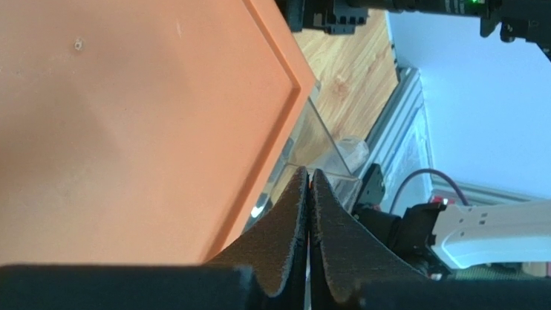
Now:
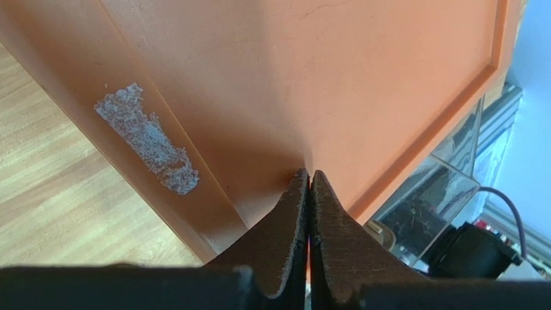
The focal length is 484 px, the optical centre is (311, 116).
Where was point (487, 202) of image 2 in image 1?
[432, 179]
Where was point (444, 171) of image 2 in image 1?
[373, 169]
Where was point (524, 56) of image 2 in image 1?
[407, 41]
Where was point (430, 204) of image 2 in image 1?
[372, 204]
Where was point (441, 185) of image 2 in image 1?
[377, 182]
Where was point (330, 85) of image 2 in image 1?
[119, 172]
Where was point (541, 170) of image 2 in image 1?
[465, 133]
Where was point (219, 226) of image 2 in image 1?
out of view
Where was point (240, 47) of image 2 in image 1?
out of view
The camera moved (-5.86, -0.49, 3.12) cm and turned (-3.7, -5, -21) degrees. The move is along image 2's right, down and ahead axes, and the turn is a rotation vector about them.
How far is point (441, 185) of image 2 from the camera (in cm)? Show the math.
Same point in image 1: (377, 182)
Lens distortion: small
Without the rotation = (377, 182) rotated by (3.7, 5, 21) degrees = (396, 179)
Shift in x = 396 - 441 = -45 px
Pixels from centre = 396 - 311 = 85 px
Depth = (focal length * move right - pixels from centre * move ahead) / shift = (484 * (-5.86) - 85 * 3.12) / (-45) = (-2836.24 - 265.2) / (-45) = -3101.44 / (-45) = 68.9 cm
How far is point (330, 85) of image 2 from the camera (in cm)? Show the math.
Same point in image 1: (119, 172)
Lens distortion: small
Without the rotation = (119, 172) rotated by (3.7, 5, 21) degrees = (164, 77)
Shift in x = 164 - 330 = -166 px
Pixels from centre = 164 - 311 = -147 px
Depth = (focal length * move right - pixels from centre * move ahead) / shift = (484 * (-5.86) - (-147) * 3.12) / (-166) = (-2836.24 - (-458.64)) / (-166) = -2377.6 / (-166) = 14.3 cm
